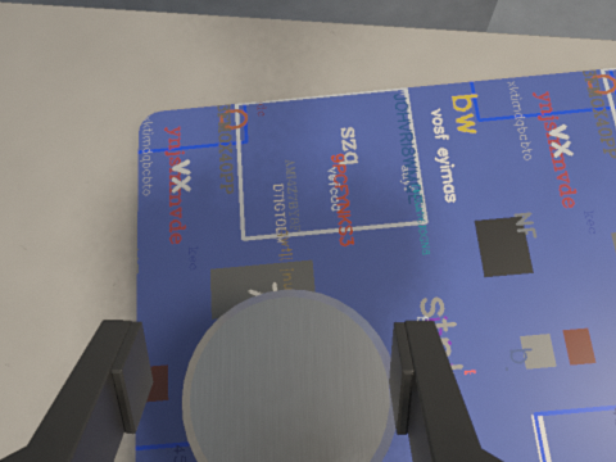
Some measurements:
What's the distance from my viewpoint to the can at <289, 384> (centimetres)? Format: JSON
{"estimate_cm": 23.1}
Can you tell how far the spot at pixel <209, 93> is from the camera (centimetres)? Format: JSON
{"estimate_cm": 31.6}
Find the depth of the spot at pixel <608, 143>. [centimetres] Format: JSON
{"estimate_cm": 29.4}
How far does the spot at pixel <357, 122> lie from the point of view of this shot (centimetres)? Format: JSON
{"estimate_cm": 30.4}
Is the spot at pixel <589, 93> more distant from the camera than 20 centimetres? Format: JSON
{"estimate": true}
I need the actual distance from the spot at pixel <209, 93> to the spot at pixel <145, 249>, not the on-screen one. [centimetres] Format: JSON
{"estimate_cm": 9.1}
Give me the range from the camera to the spot at pixel <208, 37>. [centimetres] Format: JSON
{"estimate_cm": 32.7}
